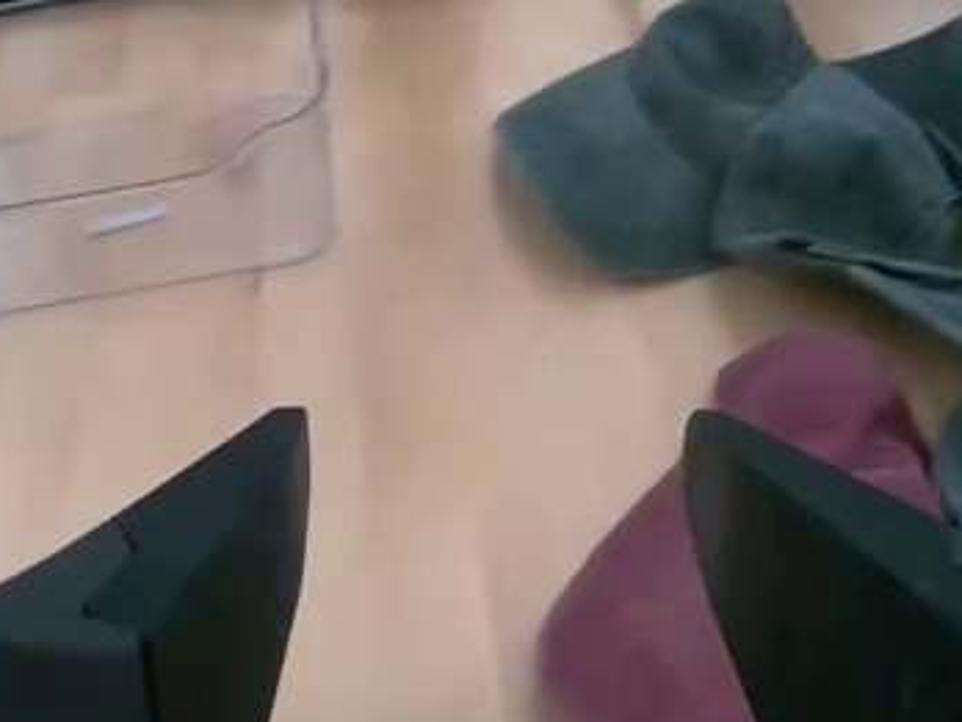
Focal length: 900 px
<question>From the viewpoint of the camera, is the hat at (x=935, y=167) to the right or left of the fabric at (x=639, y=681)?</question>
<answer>right</answer>
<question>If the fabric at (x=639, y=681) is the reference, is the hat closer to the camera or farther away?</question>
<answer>farther</answer>
